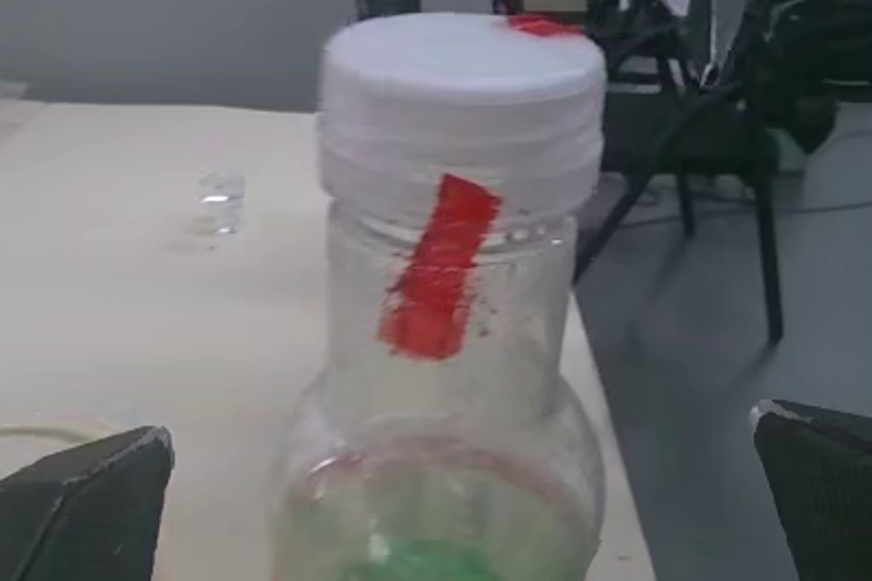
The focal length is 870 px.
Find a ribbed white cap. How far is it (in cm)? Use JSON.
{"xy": [440, 92], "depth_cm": 10.3}
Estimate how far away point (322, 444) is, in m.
0.14
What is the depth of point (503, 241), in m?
0.11
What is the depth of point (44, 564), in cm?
6.7
